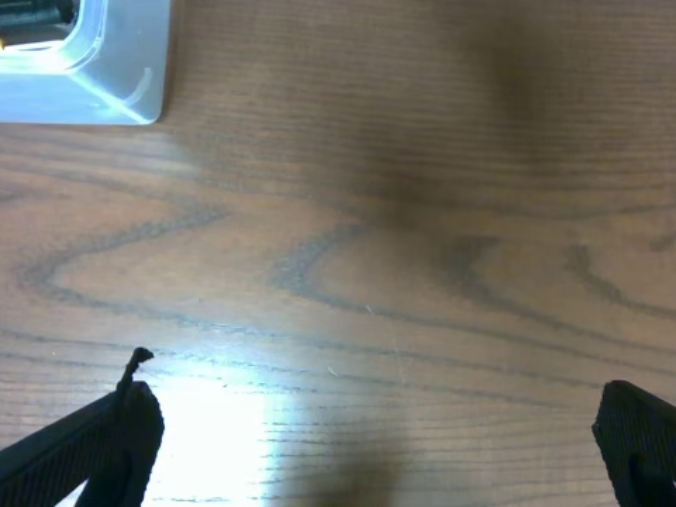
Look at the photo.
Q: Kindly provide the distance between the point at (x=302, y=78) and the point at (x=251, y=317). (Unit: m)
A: 0.143 m
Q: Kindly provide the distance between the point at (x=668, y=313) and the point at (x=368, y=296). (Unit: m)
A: 0.183 m
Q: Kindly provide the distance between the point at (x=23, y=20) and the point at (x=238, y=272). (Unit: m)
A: 0.180 m
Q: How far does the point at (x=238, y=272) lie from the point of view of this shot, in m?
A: 0.264 m
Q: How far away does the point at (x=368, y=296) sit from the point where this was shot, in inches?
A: 10.3 in
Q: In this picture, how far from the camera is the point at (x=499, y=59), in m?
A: 0.272 m
